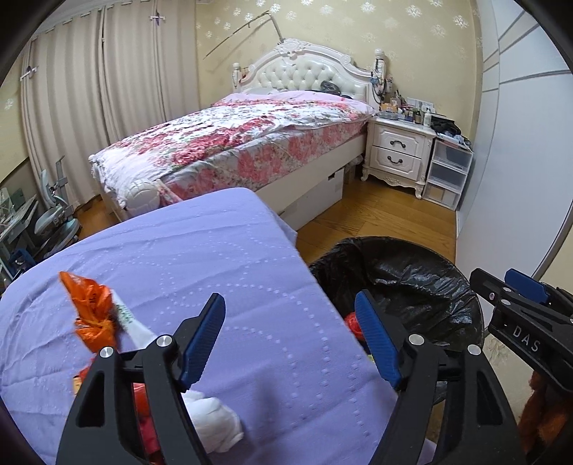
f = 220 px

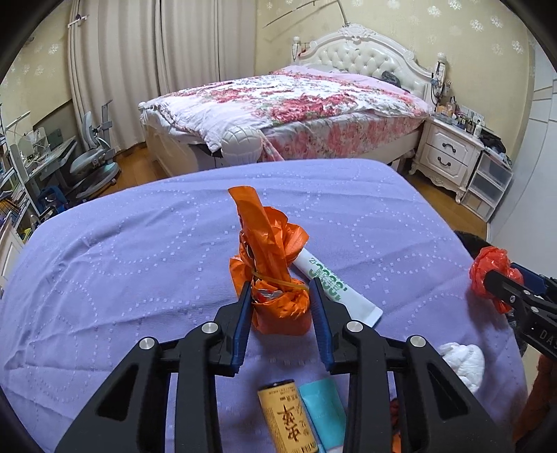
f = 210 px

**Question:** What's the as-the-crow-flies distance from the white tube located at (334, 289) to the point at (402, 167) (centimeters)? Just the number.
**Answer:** 178.3

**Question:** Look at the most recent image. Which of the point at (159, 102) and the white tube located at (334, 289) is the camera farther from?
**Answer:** point at (159, 102)

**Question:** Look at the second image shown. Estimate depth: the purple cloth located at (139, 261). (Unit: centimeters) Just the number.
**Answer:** 18.0

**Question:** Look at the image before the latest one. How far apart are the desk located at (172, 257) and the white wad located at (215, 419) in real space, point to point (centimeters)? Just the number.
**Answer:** 19.1

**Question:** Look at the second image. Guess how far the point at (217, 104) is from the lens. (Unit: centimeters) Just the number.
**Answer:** 59.7

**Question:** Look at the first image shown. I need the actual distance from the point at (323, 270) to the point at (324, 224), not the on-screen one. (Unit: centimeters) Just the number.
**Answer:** 103.8

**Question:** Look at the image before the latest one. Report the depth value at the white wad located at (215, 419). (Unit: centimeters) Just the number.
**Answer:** 8.8

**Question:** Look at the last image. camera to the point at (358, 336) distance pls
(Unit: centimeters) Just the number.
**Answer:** 7.0

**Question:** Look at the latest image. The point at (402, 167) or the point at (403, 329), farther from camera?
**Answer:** point at (402, 167)

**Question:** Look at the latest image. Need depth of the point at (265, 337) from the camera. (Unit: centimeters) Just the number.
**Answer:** 13.7

